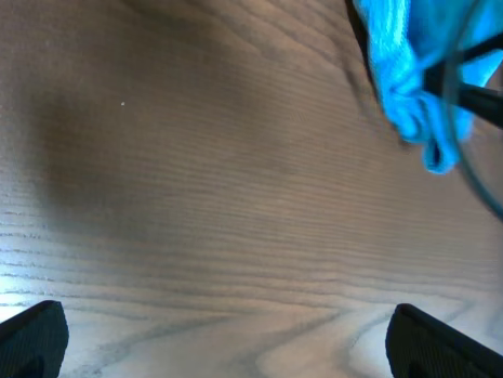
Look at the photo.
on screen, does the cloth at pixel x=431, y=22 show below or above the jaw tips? above
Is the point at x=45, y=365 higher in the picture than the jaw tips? no
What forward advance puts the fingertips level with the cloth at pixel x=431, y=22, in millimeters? 230 mm
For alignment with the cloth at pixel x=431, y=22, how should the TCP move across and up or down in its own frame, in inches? 6.3 in right / 2.9 in up
